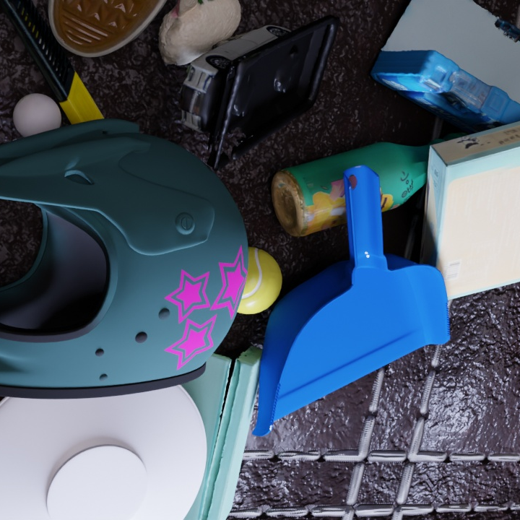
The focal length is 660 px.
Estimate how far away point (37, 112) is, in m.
0.544
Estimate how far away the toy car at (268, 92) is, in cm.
56.4
